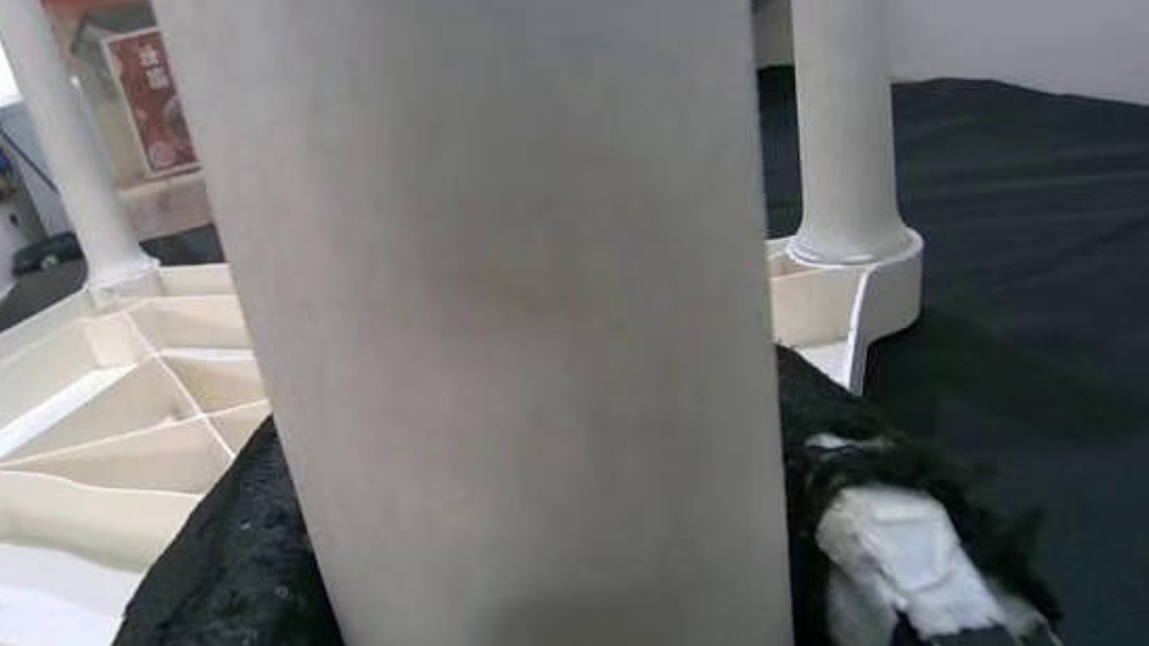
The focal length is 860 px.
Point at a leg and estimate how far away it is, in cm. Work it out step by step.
Location: (476, 211)
Endpoints: (242, 309), (765, 271)
Apparent size = √((765 − 242)² + (309 − 271)²) = 524 px
True size ≈ 3.5 cm
Distance = focal length × true size / apparent size = 860 × 3.5 / 524 = 5.7 cm
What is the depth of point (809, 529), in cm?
6.1
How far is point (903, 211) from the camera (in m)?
0.425
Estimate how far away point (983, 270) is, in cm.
35.5
